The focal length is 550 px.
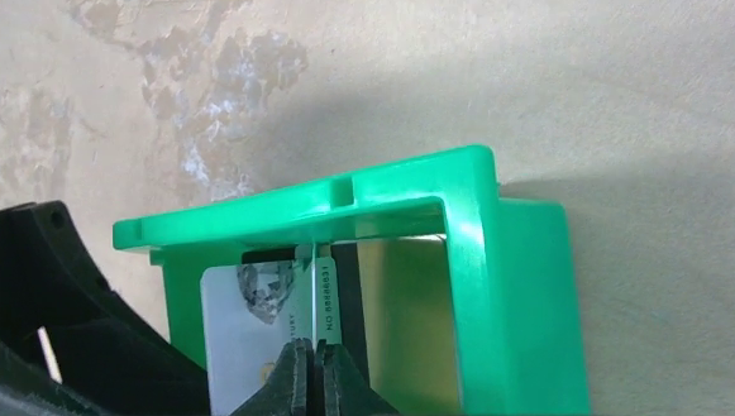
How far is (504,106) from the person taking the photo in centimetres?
19.1

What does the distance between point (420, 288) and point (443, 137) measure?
5.6cm

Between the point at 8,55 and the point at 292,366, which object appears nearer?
the point at 292,366

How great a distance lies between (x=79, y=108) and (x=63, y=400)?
262 mm

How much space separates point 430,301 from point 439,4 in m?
0.109

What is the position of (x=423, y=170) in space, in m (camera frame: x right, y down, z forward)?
(0.011, -0.008, 0.118)

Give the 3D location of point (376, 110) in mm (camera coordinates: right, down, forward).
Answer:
(3, -38, 220)

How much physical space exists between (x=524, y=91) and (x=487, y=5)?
0.034 m

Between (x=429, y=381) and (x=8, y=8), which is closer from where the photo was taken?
(x=429, y=381)

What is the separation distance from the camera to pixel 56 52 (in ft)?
1.239

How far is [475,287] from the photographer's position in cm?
11.1

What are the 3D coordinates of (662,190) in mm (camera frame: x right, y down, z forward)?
(84, -5, 163)

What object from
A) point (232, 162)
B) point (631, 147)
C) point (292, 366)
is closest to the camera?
point (292, 366)

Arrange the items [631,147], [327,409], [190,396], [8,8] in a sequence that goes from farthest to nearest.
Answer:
[8,8]
[190,396]
[631,147]
[327,409]

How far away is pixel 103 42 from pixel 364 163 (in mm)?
221

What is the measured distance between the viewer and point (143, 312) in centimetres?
31.1

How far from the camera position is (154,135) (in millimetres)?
307

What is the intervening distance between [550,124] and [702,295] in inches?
2.60

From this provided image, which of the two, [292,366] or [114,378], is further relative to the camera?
[114,378]

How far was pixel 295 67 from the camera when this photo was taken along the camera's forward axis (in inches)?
9.66

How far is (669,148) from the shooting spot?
0.534 feet

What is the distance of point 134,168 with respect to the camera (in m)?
0.318

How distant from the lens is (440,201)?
0.115m
